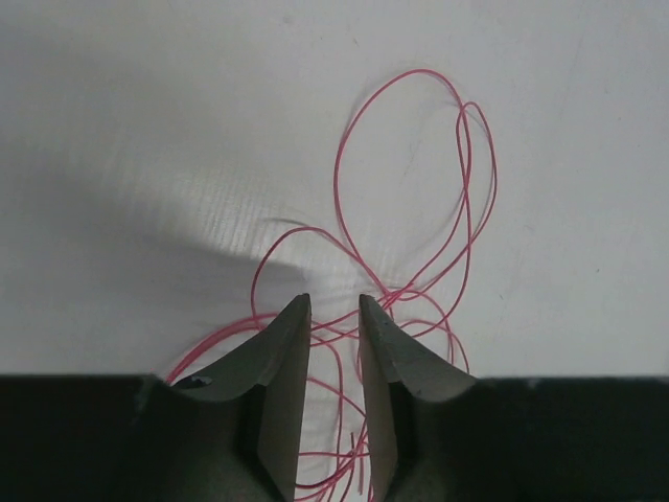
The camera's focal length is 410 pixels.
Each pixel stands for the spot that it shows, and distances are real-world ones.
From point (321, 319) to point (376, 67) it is 11 cm.
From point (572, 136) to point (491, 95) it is 7 cm.
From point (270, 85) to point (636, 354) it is 35 cm.
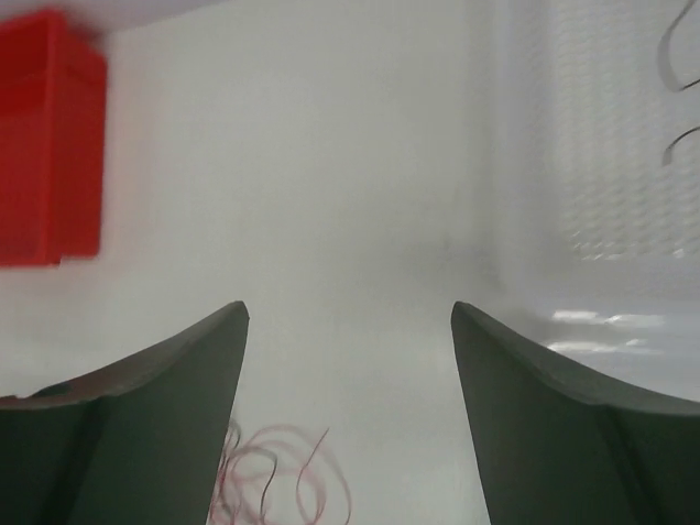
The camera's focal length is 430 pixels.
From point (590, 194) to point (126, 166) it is 53 cm.
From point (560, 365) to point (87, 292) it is 61 cm.
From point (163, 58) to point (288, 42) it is 18 cm.
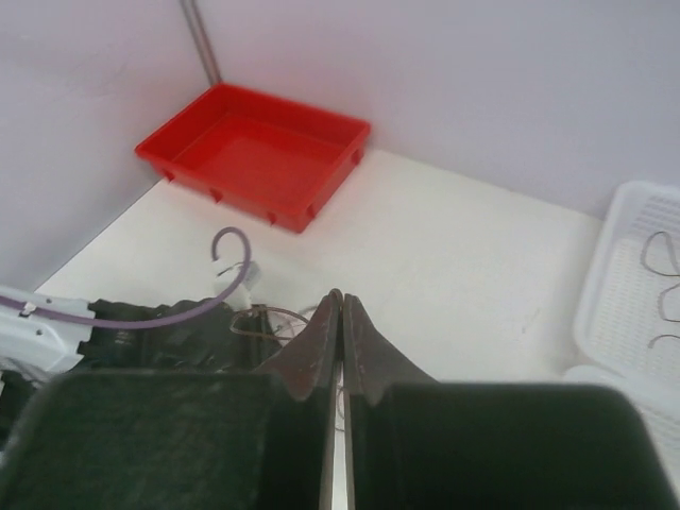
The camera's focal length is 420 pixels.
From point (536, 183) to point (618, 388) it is 42 cm.
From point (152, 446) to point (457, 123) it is 83 cm.
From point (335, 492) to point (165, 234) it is 82 cm.
